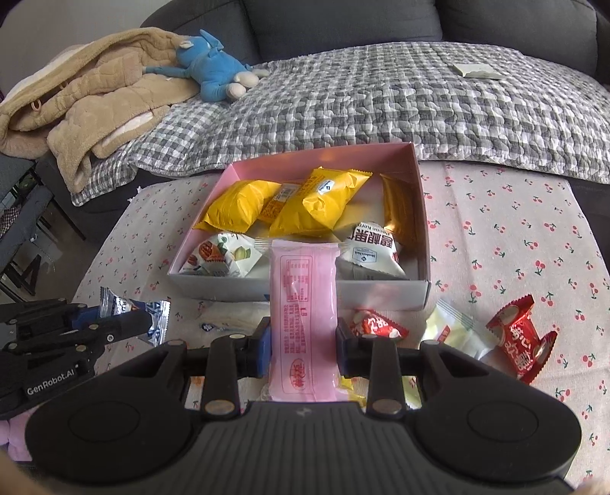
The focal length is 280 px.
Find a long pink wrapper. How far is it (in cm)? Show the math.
Position in the image: (304, 289)
Edge pixels: (271, 320), (336, 321)
Size in the image = √((336 − 271)² + (321 − 320)²) = 65 px
True size ≈ 3.0 cm
Depth = focal length × true size ÷ size in the image = 280 × 3.0 ÷ 65 = 12.9 cm
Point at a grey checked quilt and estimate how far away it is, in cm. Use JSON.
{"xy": [483, 121], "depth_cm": 29.2}
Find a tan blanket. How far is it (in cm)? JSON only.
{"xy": [92, 100], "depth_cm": 58.2}
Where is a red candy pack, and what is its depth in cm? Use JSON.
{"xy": [528, 353], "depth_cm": 15.2}
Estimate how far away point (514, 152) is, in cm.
27.9
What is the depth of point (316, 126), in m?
0.389
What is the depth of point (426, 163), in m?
0.343
